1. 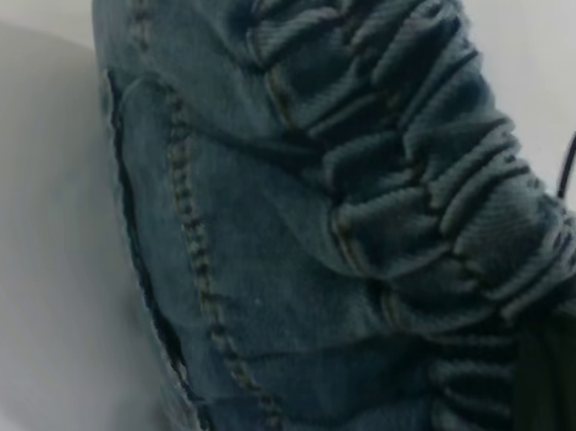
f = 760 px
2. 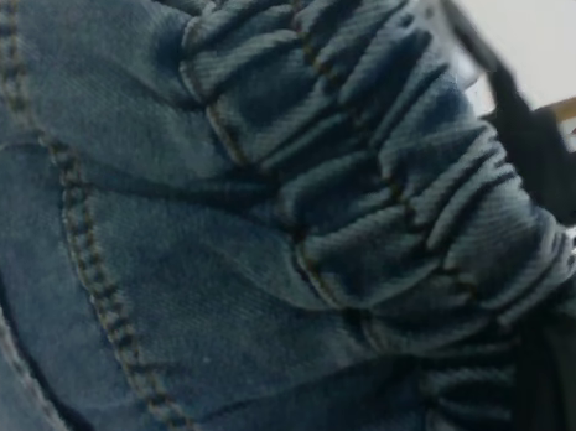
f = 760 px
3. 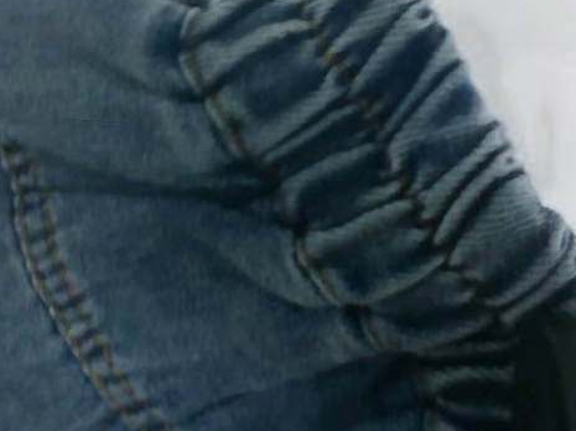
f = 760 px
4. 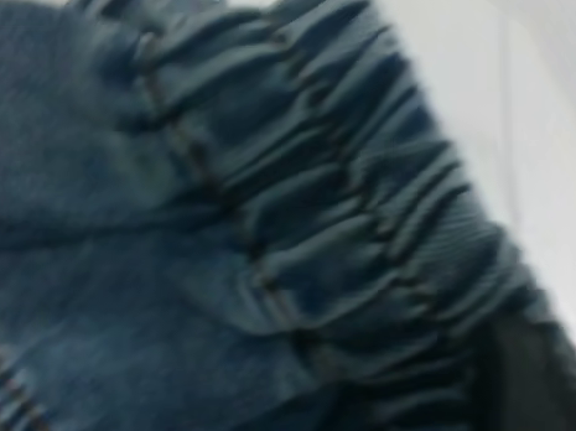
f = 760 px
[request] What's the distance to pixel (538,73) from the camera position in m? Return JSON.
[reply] {"estimate_m": 0.329}
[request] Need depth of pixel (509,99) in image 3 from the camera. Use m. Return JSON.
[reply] {"estimate_m": 0.541}
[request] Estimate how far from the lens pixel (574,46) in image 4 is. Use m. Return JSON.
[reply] {"estimate_m": 0.345}
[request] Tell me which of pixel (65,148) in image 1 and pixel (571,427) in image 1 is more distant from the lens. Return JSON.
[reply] {"estimate": "pixel (65,148) in image 1"}
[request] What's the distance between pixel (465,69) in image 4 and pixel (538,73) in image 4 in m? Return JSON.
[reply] {"estimate_m": 0.045}
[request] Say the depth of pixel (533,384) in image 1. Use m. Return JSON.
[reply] {"estimate_m": 0.114}
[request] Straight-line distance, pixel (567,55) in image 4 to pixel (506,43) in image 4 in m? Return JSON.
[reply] {"estimate_m": 0.042}
